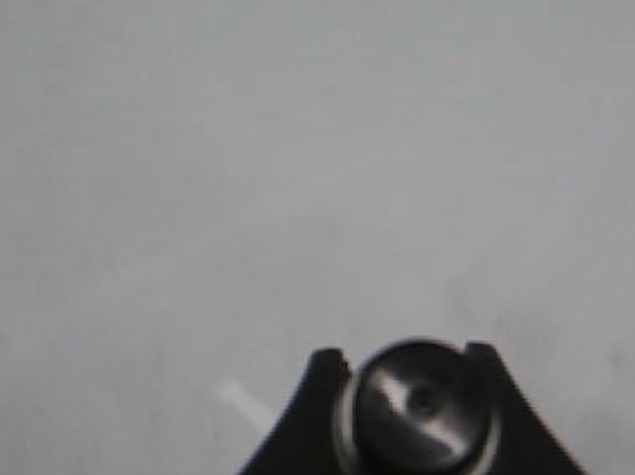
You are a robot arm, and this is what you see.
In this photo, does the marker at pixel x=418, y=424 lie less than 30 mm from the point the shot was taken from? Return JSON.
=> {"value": false}
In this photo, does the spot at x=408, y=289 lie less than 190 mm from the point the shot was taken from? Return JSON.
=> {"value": false}
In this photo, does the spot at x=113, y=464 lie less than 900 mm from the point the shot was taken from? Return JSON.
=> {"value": true}
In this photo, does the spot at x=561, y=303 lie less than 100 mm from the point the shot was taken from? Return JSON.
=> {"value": false}
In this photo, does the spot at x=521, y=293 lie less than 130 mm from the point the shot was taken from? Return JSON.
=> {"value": false}
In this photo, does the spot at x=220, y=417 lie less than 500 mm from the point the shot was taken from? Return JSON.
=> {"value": true}
